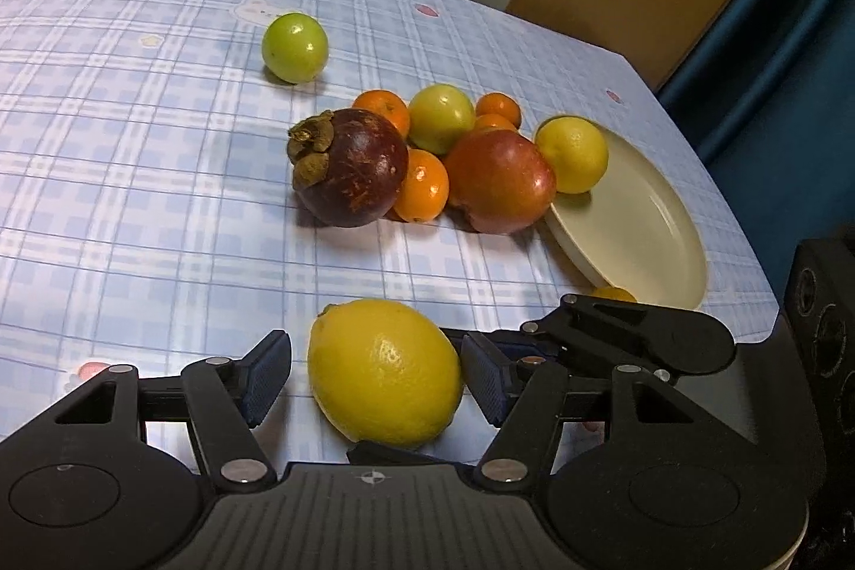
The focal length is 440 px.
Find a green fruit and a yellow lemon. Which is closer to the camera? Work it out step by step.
Green fruit: pixel (294, 48), depth ~ 24.9 cm
Yellow lemon: pixel (386, 382), depth ~ 12.3 cm
Compare the depths: 12.3 < 24.9
Closer: yellow lemon
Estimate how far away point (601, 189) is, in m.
0.322
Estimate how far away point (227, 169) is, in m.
0.222
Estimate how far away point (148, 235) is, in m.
0.186
